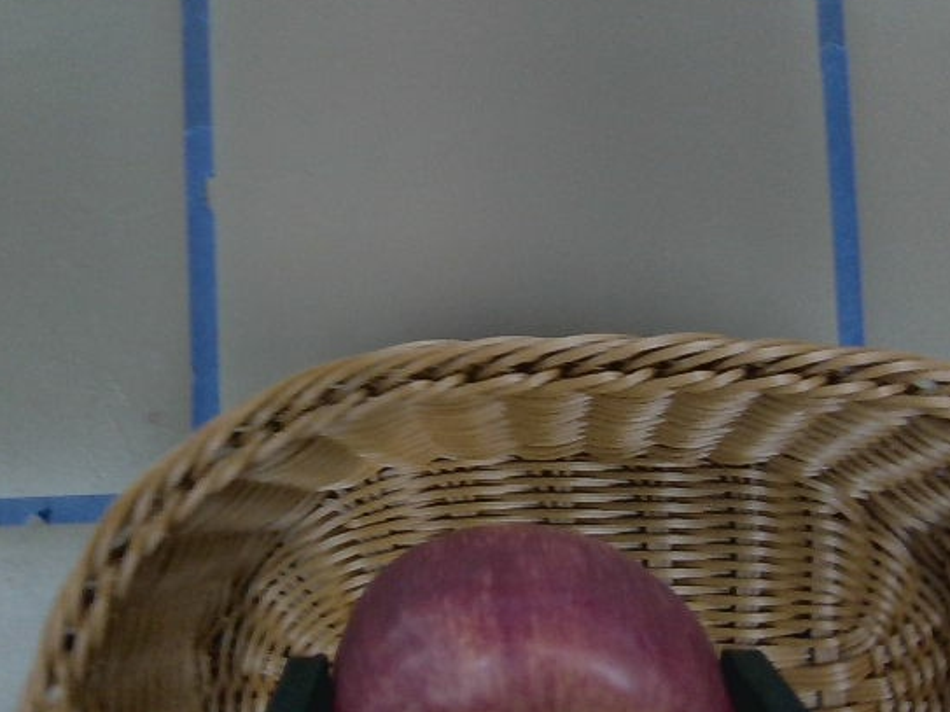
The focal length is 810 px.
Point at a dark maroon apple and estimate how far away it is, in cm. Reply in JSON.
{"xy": [522, 672], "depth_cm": 13.1}
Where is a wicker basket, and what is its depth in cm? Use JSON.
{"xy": [821, 494], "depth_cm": 28.2}
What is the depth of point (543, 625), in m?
0.14
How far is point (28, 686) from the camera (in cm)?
21.3
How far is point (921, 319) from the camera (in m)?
0.30
